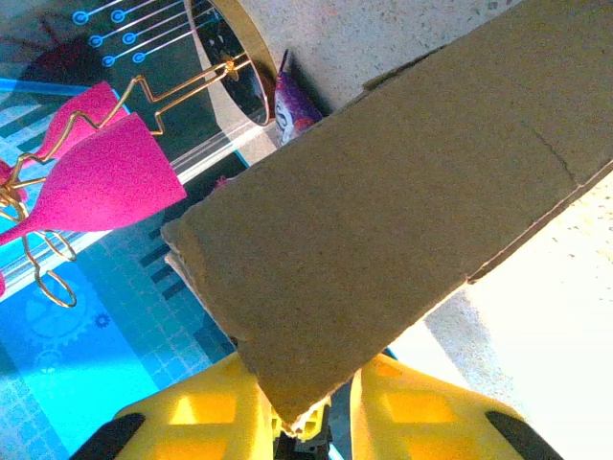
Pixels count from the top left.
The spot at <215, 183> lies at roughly 85 centimeters from the camera.
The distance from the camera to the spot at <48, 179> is 29 centimeters.
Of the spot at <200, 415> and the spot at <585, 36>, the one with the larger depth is the spot at <585, 36>.
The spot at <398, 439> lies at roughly 6 centimeters from the camera.
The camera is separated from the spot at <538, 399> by 33 centimeters.
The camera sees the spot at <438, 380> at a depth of 7 centimeters.
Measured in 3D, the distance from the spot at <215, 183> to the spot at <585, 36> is 80 centimeters.
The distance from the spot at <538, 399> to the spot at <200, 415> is 36 centimeters.
